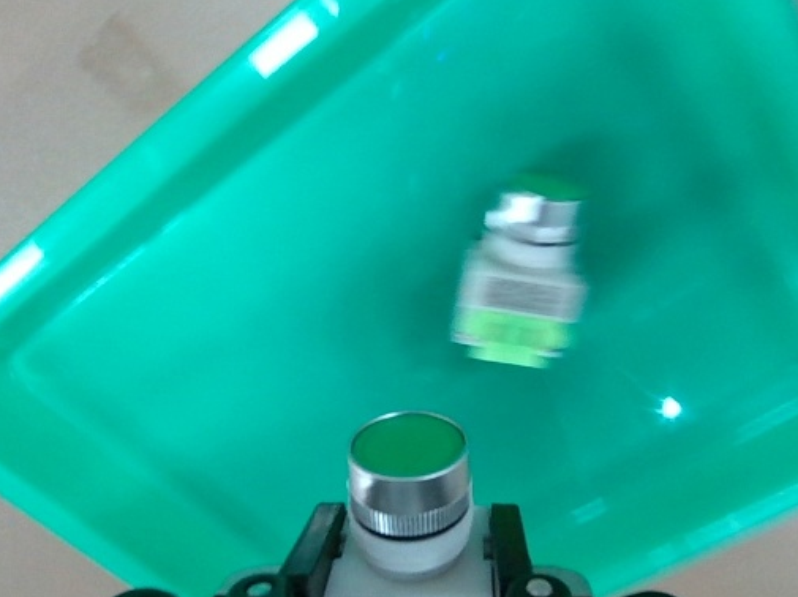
Q: width of the silvery-white green button at (408, 457)?
A: 1.0 inches
